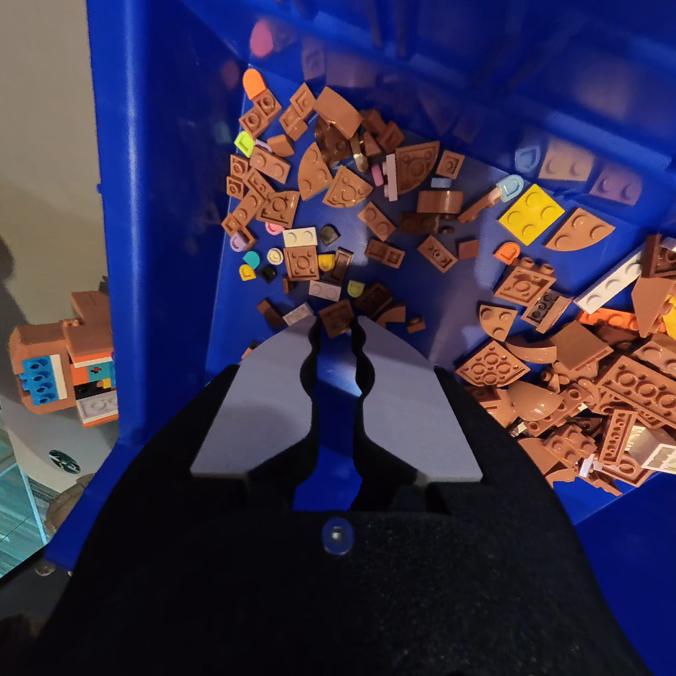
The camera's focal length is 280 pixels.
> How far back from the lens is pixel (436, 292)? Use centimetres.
13.3 centimetres.
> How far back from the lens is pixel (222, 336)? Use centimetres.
17.3 centimetres.
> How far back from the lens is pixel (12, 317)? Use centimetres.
20.8 centimetres.
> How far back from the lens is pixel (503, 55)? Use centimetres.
5.0 centimetres.
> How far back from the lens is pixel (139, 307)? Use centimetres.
11.5 centimetres.
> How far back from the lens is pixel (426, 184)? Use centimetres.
11.5 centimetres.
